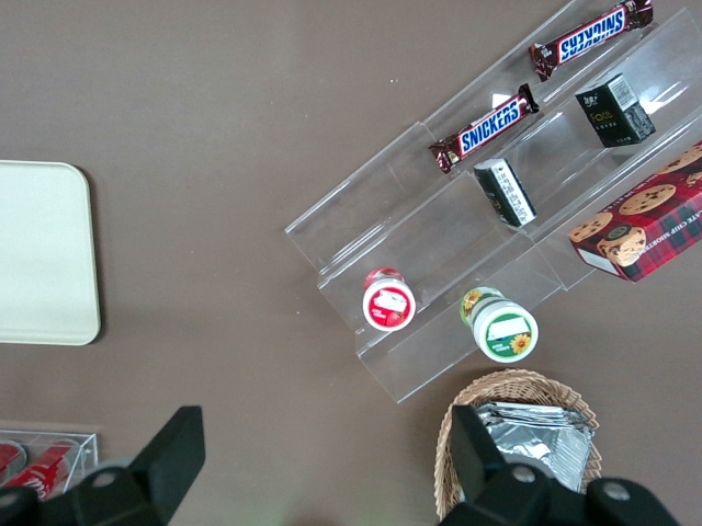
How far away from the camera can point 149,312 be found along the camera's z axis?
0.62 meters

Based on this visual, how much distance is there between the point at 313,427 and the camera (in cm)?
65.8

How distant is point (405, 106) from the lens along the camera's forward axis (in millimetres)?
566

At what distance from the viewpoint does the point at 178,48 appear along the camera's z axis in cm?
55.1

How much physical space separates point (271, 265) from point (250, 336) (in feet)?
0.36

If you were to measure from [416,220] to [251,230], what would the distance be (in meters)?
0.23

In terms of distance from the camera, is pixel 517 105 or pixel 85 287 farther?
pixel 85 287

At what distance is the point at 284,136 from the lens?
1.879ft

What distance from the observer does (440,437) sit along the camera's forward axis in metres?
0.62

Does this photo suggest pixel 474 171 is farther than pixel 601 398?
No

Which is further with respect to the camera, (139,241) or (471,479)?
(139,241)

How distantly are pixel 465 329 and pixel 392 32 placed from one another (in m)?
0.39

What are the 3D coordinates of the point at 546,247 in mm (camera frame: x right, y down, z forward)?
(219, -15, 507)

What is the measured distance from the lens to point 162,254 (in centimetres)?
60.6

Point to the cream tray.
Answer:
(38,252)

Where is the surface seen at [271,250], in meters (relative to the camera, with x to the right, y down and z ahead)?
(-0.120, -0.013, 0.605)

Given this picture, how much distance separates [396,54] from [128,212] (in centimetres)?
41.2

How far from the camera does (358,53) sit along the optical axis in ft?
1.81
